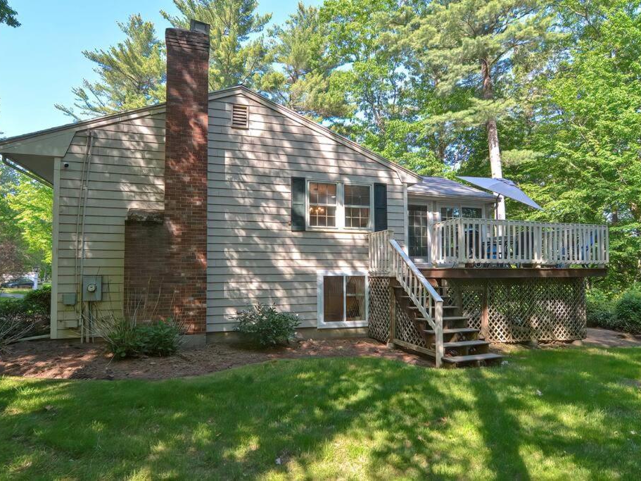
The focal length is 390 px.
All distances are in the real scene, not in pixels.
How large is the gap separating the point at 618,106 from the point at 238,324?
16.3 m

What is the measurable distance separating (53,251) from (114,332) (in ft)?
7.62

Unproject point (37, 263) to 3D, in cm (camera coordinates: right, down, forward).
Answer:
(-2358, 187, 3130)

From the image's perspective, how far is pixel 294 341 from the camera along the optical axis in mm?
7821

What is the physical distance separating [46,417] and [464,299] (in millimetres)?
7576

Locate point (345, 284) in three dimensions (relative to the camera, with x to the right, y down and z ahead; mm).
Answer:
(544, 976, 8701)

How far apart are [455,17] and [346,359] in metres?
17.6

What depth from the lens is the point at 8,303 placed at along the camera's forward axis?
8.24m

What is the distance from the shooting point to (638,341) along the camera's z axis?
30.9 feet

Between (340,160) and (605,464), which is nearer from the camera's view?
(605,464)

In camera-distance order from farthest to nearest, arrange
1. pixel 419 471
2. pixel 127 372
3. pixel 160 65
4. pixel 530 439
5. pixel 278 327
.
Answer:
pixel 160 65 → pixel 278 327 → pixel 127 372 → pixel 530 439 → pixel 419 471

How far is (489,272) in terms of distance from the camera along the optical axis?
789 cm

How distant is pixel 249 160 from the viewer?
8110 mm

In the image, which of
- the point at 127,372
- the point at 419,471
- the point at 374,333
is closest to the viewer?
the point at 419,471

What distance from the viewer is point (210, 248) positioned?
25.0 ft

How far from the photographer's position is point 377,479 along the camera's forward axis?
3.02 meters

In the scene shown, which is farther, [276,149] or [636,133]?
[636,133]

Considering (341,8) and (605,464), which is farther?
(341,8)

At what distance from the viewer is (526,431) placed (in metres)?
3.93

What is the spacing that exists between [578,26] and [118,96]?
27.2 metres

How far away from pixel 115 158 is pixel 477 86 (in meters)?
19.5

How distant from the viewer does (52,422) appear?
362 centimetres

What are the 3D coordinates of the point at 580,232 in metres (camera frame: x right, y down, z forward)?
(5.69, -0.17, 8.71)
